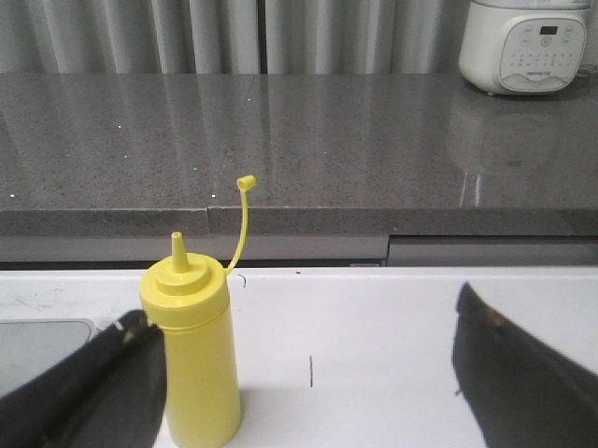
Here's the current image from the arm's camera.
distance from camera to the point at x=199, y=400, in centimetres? 36
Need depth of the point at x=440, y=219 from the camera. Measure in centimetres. 56
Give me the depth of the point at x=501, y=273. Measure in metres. 0.60
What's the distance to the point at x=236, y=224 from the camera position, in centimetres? 56
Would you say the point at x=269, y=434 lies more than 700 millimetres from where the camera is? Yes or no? No
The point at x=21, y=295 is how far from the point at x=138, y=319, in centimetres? 55
